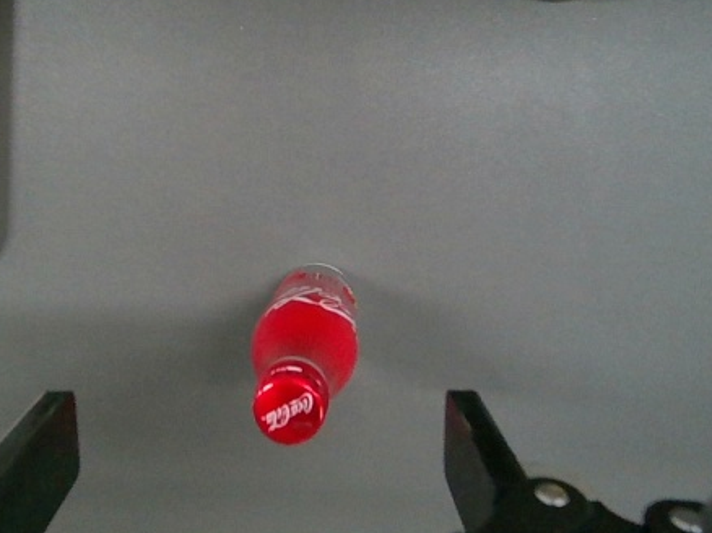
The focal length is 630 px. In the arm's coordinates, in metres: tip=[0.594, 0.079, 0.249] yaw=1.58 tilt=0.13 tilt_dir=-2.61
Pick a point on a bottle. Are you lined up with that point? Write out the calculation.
Bottle: at (303, 358)
Spot straight below the gripper: (299, 286)
Gap right in the image ≈ 0.007 m
Gap up in the image ≈ -0.014 m
Image right, in the arm's axes = (cos(yaw), sin(yaw)) = (cos(1.58), sin(1.58)) = (-0.009, 1.000)
Image up, in the arm's axes = (-sin(yaw), cos(yaw)) = (-1.000, -0.009)
Move = gap right × image right + gap up × image up = 0.007 × (-0.009, 1.000) + (-0.014) × (-1.000, -0.009) = (0.014, 0.007) m
Target = tip + move = (0.594, 0.079) + (0.014, 0.007) = (0.608, 0.086) m
Distance to move = √(0.014² + 0.007²) = 0.016 m
Lined up (within 0.02 m)? 0.016 < 0.02, so yes
